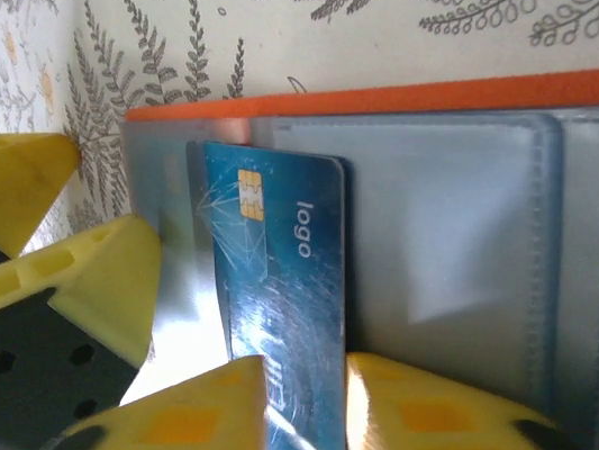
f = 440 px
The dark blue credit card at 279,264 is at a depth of one hundred one millimetres.
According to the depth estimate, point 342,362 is ninety-four millimetres from the camera.
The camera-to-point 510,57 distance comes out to sixty-four millimetres.
